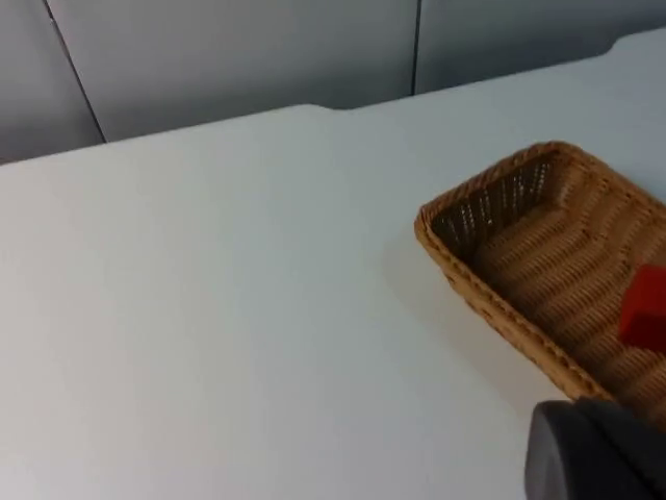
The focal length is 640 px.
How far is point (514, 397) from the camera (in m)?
0.521
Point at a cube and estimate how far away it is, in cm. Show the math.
Position in the image: (645, 307)
Endpoints: (642, 267), (642, 348)
Apparent size = 348 − 267 = 81 px
True size ≈ 6.6 cm
Depth = focal length × true size / apparent size = 640 × 6.6 / 81 = 52.1 cm
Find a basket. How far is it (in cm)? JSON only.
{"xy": [489, 297], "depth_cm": 51.0}
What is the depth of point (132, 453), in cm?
50.8
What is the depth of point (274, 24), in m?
0.737
